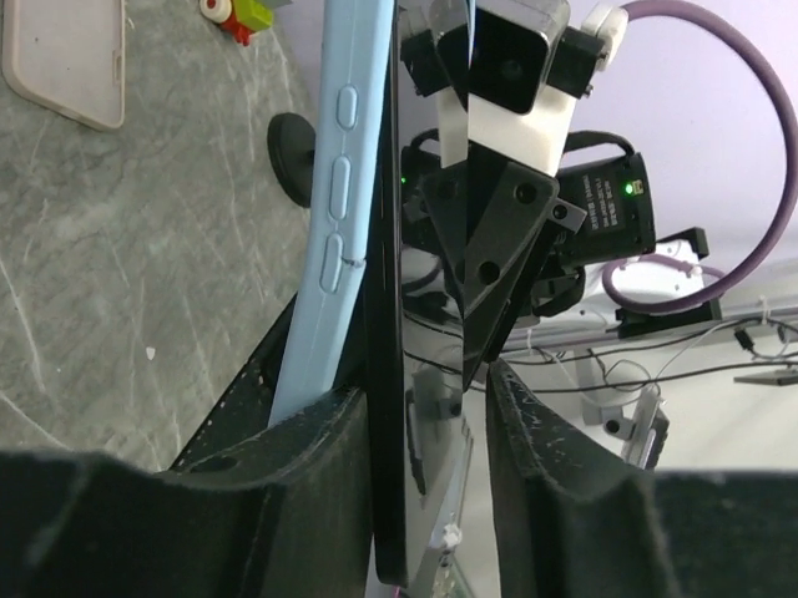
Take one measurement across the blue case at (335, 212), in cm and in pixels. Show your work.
Physical span ≈ 1.2 cm
Endpoints: (310, 209), (369, 217)
Apparent span = √((369 − 310)² + (217 − 209)²) = 60 px
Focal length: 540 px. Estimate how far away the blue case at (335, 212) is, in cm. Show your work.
Depth = focal length × physical span / apparent span = 540 × 1.2 / 60 = 10.8 cm
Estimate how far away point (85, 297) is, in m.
0.349
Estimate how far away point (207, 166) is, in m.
0.484
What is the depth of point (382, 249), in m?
0.119
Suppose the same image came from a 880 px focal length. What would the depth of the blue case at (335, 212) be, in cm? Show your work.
Depth = focal length × physical span / apparent span = 880 × 1.2 / 60 = 17.6 cm
